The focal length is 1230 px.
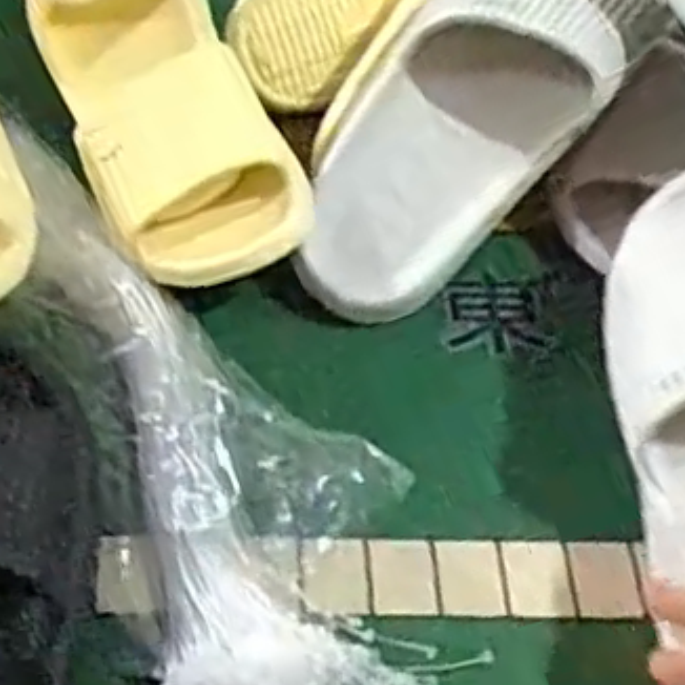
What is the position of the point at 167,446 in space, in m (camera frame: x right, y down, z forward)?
(-0.081, 0.048, 0.563)

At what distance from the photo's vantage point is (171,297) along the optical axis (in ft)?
2.095

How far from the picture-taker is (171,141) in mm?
630

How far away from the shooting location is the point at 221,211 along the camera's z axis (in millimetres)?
641

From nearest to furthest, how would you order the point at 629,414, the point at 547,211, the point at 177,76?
the point at 629,414 < the point at 177,76 < the point at 547,211

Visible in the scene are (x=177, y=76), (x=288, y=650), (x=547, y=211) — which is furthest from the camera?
(x=547, y=211)

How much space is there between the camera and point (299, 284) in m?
0.638

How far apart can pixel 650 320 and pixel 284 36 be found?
287 millimetres

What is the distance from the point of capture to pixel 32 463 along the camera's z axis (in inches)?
21.42

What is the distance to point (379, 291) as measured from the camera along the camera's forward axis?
25.61 inches

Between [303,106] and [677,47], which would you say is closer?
[677,47]

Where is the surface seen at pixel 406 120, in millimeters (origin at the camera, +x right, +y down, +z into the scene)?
(33, -115, 655)

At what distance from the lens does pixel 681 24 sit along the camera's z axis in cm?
65.7

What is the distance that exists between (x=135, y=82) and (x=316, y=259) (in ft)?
0.423

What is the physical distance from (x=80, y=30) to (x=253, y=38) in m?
0.106

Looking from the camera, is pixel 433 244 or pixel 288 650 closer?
pixel 288 650

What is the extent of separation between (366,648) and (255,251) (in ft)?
0.708

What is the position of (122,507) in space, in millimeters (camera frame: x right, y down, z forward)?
(-101, 76, 558)

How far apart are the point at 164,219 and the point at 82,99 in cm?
8.7

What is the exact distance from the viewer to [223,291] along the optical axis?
25.02 inches

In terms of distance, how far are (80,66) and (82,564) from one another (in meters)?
0.321

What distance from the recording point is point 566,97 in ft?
2.173

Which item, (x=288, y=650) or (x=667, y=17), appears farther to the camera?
(x=667, y=17)
